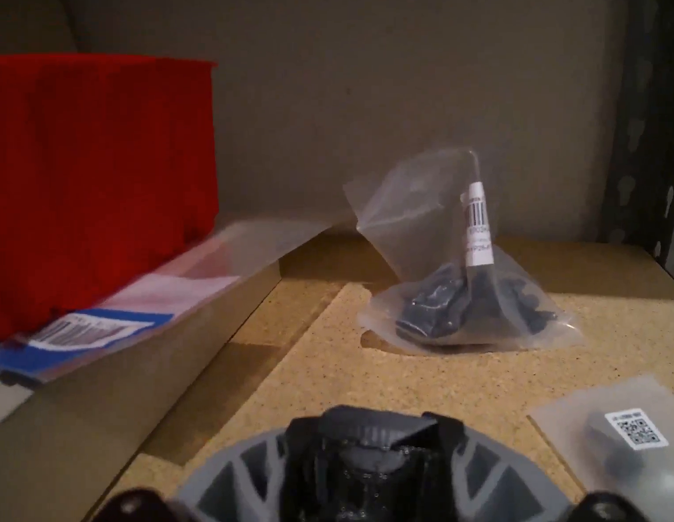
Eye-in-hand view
The spot at (371, 311) lies at roughly 18.5 cm from the camera.
The straight-line distance between the spot at (371, 311) and the white label at (636, 429) is 10.8 cm.
By my estimate, the white label at (636, 429) is 11.5 cm from the camera.
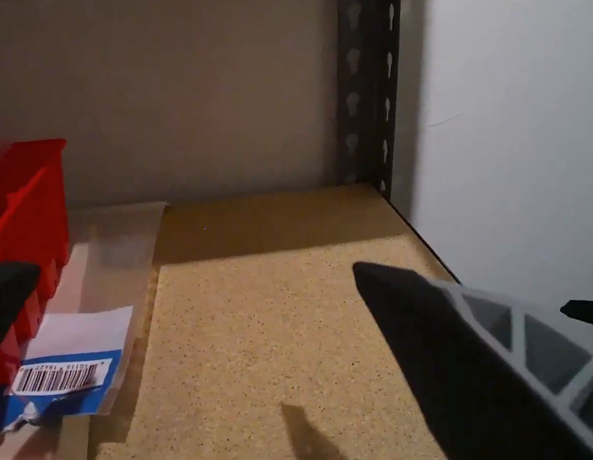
The labelled packet at (73, 366) lies at roughly 21.7 cm from the camera.
The straight-line distance between the spot at (314, 371) and the red bin at (34, 201) is 17.2 cm.
By my estimate, the red bin at (34, 201) is 21.3 cm from the camera.
